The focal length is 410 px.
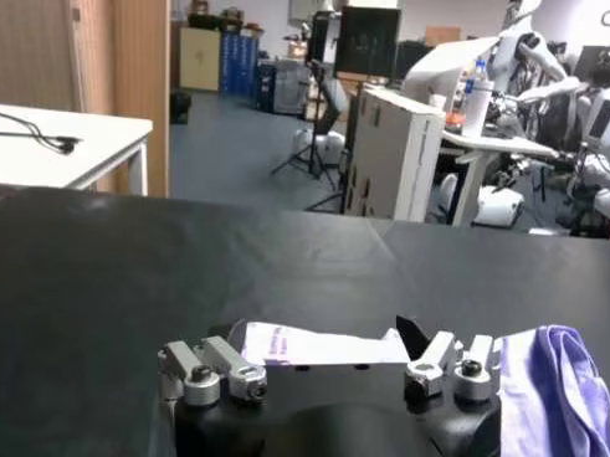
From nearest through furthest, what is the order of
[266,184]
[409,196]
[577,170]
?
[409,196], [577,170], [266,184]

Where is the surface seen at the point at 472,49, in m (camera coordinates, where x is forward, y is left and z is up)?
(2.326, -0.954, 1.018)

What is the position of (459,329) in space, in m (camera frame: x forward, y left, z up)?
(0.402, -0.153, -0.100)

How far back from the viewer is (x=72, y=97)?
1666mm

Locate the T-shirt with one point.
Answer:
[319,343]

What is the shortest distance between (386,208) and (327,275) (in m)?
1.02

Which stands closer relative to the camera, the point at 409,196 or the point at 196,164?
the point at 409,196

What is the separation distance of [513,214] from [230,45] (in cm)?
540.9

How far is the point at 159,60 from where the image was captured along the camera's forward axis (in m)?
1.82

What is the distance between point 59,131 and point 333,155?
2890 millimetres

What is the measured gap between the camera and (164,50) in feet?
5.85

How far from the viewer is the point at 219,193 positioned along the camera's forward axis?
9.434 ft

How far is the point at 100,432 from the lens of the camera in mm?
255

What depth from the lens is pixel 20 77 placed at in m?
1.66

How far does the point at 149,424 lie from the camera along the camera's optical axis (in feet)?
0.87

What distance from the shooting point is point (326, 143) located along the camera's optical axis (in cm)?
361.5

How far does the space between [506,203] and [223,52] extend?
5416 mm

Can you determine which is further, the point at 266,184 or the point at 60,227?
the point at 266,184
